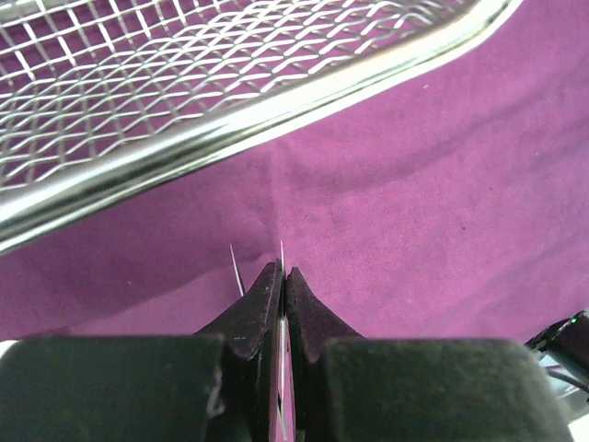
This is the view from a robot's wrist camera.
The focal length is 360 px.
1. Is the large purple cloth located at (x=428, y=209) sitting left or right of the fingertips?
That's right.
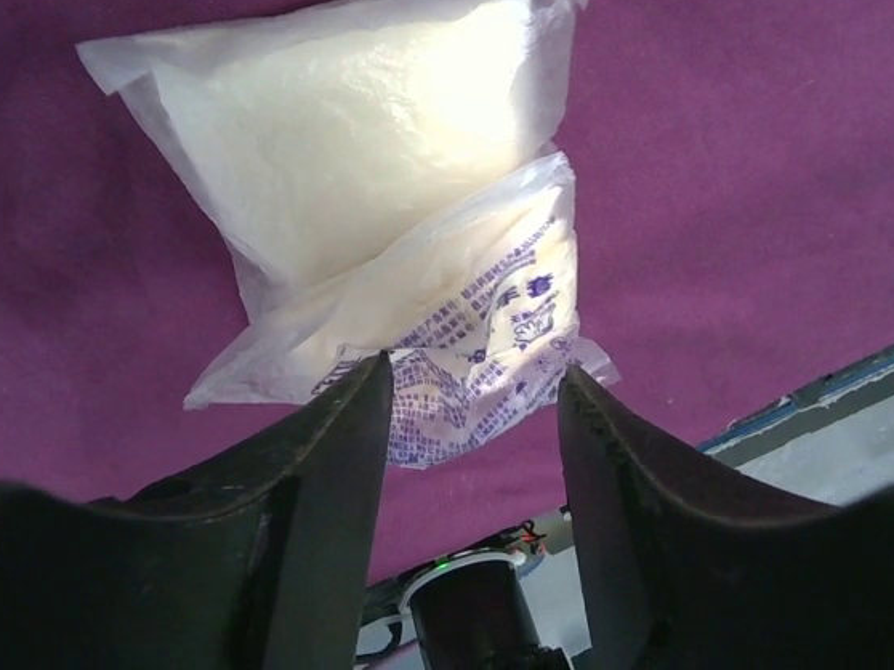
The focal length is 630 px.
2. Is the large purple cloth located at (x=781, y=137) sitting left or right of the fingertips?
That's right.
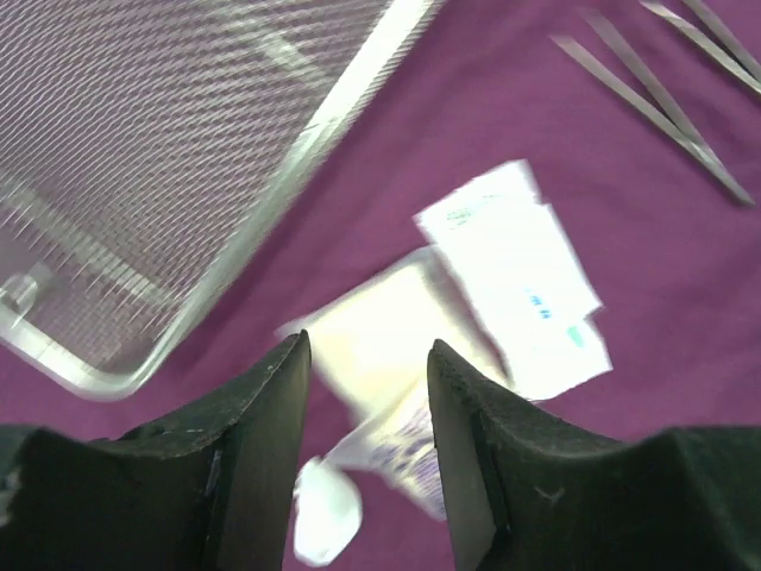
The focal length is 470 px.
3. Is the tweezers located at (x=672, y=121) sitting left or right of the fingertips?
That's right.
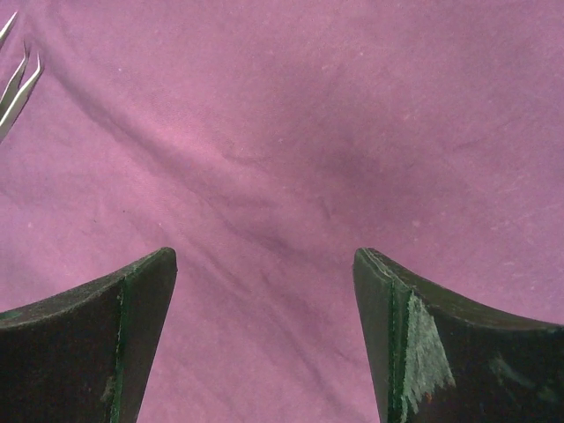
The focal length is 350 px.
4. Is the thin metal tweezers sitting left or right of the fingertips?
That's left.
